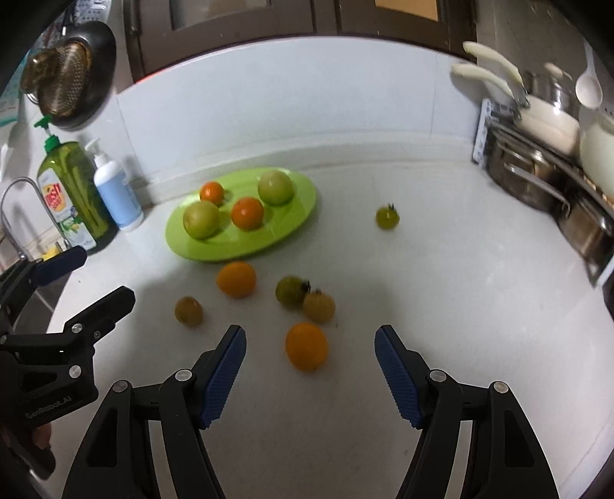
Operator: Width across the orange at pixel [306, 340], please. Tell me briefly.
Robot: Just about 3.0 cm.
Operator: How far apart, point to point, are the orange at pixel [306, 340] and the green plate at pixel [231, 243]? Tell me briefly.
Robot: 16.0 cm
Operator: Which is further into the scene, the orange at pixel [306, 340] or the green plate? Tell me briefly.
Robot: I think the green plate.
